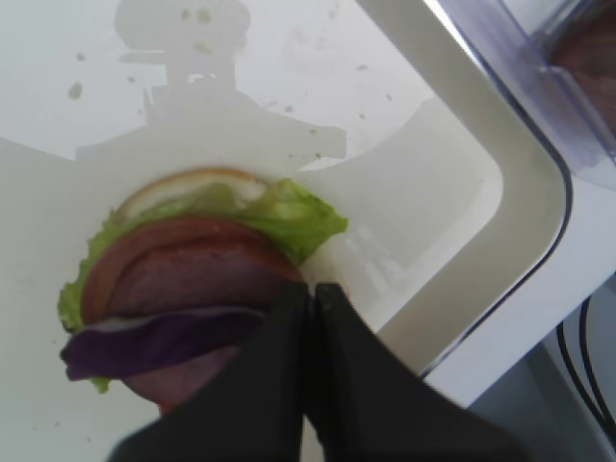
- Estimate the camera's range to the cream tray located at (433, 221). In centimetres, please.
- 18.3 centimetres
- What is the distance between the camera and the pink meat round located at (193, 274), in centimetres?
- 12.9 centimetres
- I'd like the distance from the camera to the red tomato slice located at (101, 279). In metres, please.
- 0.136 metres
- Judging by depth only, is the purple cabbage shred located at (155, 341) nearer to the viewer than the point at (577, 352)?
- Yes
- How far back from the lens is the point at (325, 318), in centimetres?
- 9.6 centimetres
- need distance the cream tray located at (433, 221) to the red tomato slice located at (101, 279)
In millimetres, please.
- 118 millimetres
